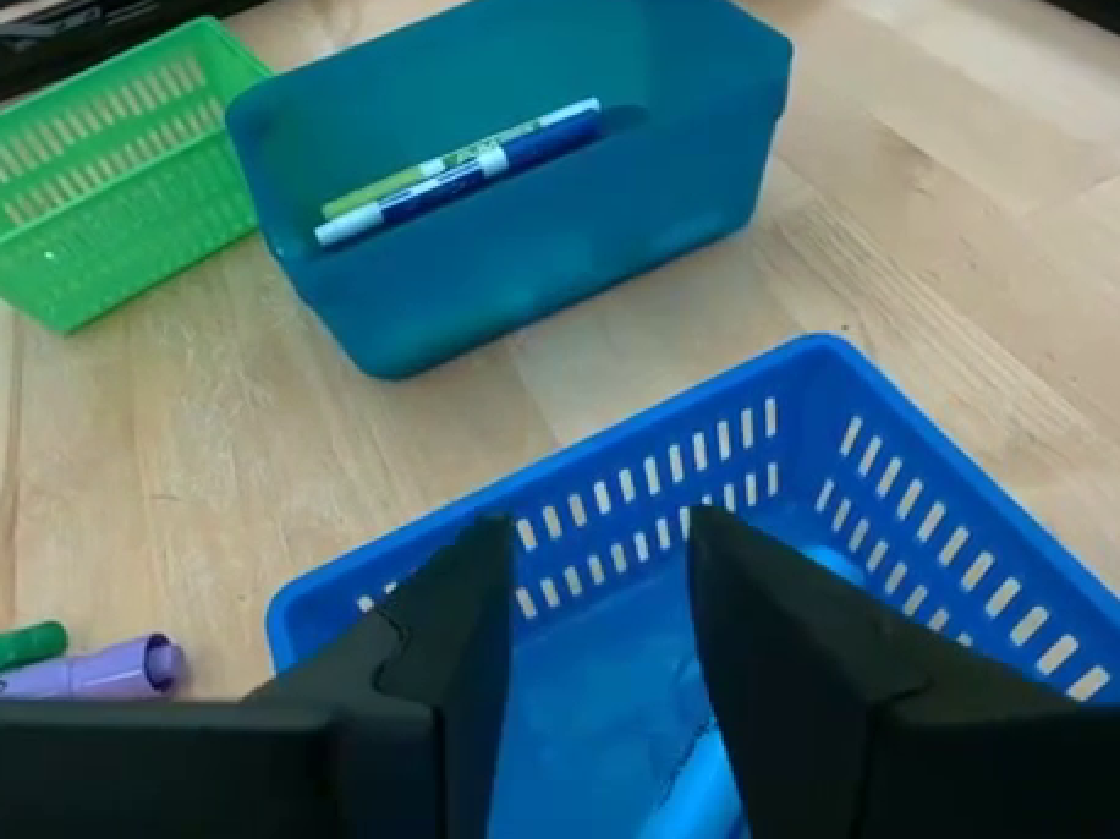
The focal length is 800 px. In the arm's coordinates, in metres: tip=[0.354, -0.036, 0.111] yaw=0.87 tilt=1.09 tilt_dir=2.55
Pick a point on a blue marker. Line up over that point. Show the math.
Blue marker: pixel (703, 779)
Going straight down, the gripper lands at: (660, 778)
Offset right in the picture ≈ 0.010 m
Offset up in the picture ≈ -0.003 m
Picture right, in the arm's axes = (cos(yaw), sin(yaw)) = (cos(0.87), sin(0.87)) = (0.645, 0.764)
Picture up, in the arm's axes = (-sin(yaw), cos(yaw)) = (-0.764, 0.645)
Move = offset right · picture right + offset up · picture up = 0.010 · (0.645, 0.764) + (-0.003) · (-0.764, 0.645) = (0.009, 0.006) m
Goal = tip + move = (0.354, -0.036) + (0.009, 0.006) = (0.363, -0.030) m
Distance to move = √(0.009² + 0.006²) = 0.011 m
Already lined up (within 0.02 m)? 0.011 < 0.02, so yes
